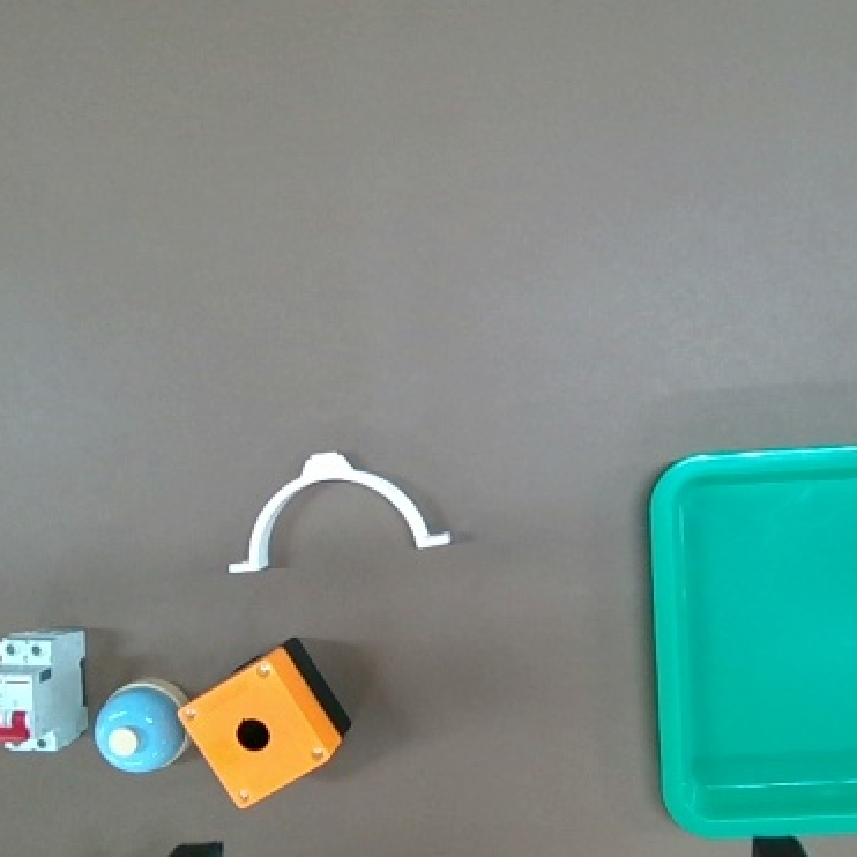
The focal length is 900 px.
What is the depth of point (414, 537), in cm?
60.8
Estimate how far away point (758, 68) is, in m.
0.572
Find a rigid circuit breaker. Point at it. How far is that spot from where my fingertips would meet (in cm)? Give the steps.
Where the fingertips would meet: at (489, 855), depth ≈ 16.4 cm
Rigid circuit breaker: at (31, 694), depth ≈ 57.5 cm
Ahead = object depth − fingertip depth = 57.5 − 16.4 = 41.1 cm
Right of the fingertips ≈ -32.5 cm
Down from the fingertips ≈ 4.7 cm
Distance = √(ahead² + right² + down²) = √(41.1² + (-32.5)² + 4.7²) = 52.6 cm
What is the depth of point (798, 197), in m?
0.581
